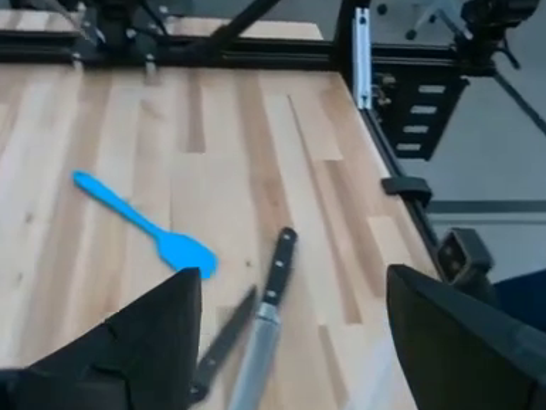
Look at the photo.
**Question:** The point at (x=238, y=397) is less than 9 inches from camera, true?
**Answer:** No

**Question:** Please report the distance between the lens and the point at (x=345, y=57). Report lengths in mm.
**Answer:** The point at (x=345, y=57) sits about 769 millimetres away.

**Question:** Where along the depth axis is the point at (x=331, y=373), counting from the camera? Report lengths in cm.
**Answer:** Roughly 39.6 centimetres from the viewpoint.

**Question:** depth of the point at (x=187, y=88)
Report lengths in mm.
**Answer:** I'd estimate 700 millimetres.

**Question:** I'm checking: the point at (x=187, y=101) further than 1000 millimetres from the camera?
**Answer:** No

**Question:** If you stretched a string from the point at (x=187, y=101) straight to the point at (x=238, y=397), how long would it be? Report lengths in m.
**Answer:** Just about 0.445 metres.

